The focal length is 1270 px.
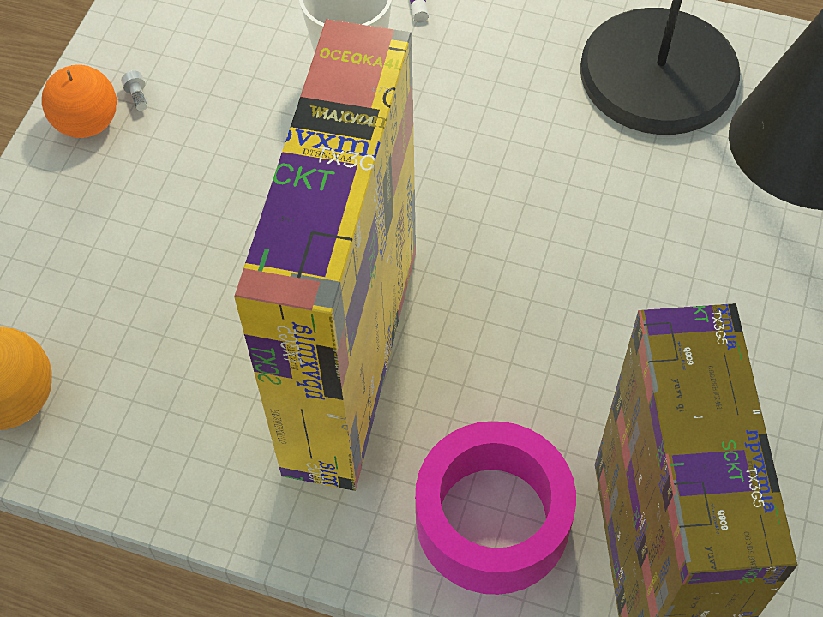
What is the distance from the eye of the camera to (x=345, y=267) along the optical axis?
2.323 ft

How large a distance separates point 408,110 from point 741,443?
31.3 cm

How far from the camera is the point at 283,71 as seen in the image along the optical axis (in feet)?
3.654

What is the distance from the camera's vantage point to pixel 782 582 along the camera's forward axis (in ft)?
2.213

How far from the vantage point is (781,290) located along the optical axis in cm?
99.5

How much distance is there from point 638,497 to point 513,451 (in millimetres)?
137

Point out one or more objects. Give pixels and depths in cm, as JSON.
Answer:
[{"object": "bolt", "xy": [135, 87], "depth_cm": 108.8}, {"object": "box", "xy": [334, 254], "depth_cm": 71.1}]

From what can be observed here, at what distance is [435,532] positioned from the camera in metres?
0.848

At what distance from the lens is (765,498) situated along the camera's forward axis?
0.669 m

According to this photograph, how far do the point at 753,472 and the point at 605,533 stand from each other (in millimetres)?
234

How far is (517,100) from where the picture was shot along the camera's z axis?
1.094 meters

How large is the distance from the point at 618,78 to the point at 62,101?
46.6cm

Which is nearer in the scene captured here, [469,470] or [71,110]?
[469,470]

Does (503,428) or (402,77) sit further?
(503,428)

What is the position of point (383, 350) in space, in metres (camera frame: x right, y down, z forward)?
(-0.020, 0.031, 0.929)

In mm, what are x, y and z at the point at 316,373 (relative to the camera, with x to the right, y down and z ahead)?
(-57, 39, 760)

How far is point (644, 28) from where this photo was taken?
1110 mm

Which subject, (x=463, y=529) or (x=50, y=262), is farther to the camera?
(x=50, y=262)
